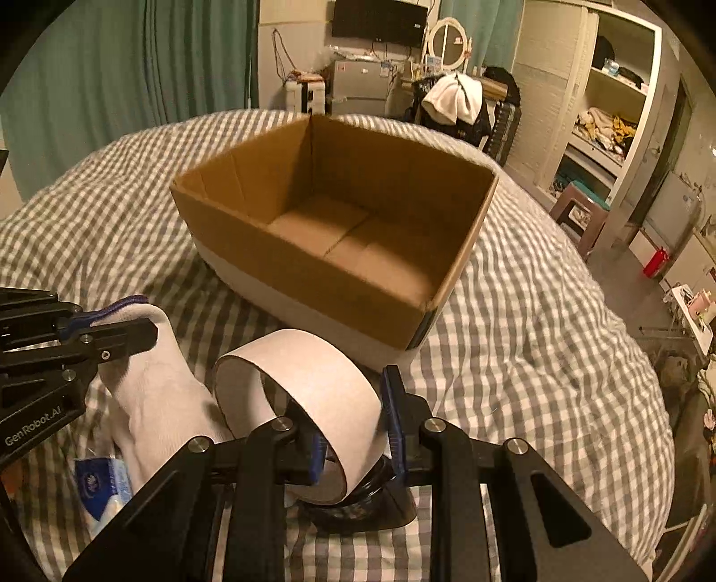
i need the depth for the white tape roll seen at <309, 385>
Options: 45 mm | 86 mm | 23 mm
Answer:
86 mm
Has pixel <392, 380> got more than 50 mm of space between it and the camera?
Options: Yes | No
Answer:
Yes
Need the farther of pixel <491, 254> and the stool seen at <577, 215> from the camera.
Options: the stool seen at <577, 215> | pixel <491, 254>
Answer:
the stool seen at <577, 215>
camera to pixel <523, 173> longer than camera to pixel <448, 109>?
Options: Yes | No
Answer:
Yes
